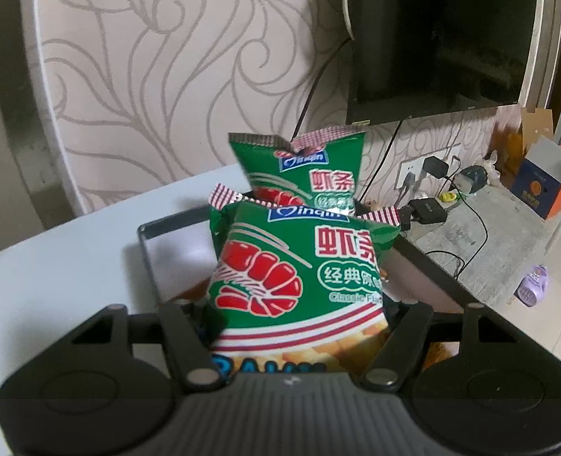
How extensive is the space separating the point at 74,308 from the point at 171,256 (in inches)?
3.87

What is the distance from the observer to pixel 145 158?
0.42 m

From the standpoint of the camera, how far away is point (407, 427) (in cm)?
4.5

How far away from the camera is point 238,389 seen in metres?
0.06

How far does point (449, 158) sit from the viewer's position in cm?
88.2

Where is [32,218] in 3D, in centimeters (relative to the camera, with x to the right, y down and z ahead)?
(-34.0, -0.8, 31.6)

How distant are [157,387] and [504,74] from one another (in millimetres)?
1084

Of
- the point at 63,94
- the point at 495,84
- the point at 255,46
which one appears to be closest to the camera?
the point at 63,94

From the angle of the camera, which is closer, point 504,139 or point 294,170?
point 294,170

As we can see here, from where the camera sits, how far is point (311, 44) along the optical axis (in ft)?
1.46

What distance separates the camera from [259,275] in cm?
9.8

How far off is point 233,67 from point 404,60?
0.30 meters

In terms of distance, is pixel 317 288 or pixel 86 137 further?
pixel 86 137

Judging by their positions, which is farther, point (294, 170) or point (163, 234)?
point (163, 234)

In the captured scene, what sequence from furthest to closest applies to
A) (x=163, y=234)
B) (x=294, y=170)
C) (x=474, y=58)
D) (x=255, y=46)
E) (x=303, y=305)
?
(x=474, y=58), (x=255, y=46), (x=163, y=234), (x=294, y=170), (x=303, y=305)

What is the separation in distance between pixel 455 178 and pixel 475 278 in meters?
0.46

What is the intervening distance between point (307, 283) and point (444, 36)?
63.8 cm

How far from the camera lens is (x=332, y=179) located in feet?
0.66

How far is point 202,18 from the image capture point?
0.34 m

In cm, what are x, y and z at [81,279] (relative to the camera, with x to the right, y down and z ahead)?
(-17.7, 4.7, 22.8)

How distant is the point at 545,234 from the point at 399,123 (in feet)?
2.45

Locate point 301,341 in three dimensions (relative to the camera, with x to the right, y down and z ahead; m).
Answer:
(0.006, 0.033, 0.085)

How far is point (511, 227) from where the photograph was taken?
2.705ft
